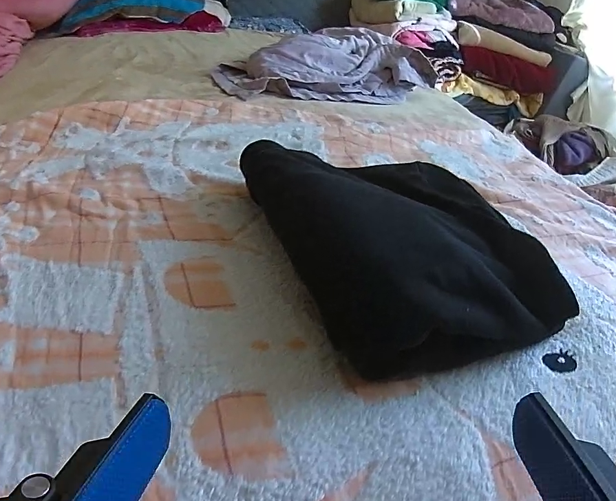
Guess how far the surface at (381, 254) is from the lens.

0.238 m

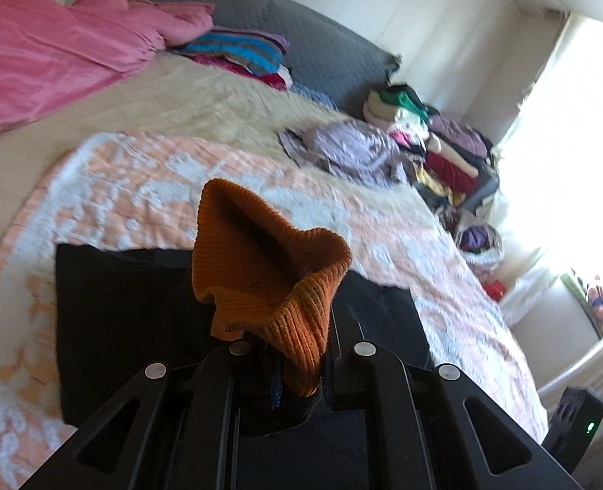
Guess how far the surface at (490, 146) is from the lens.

1.690 m

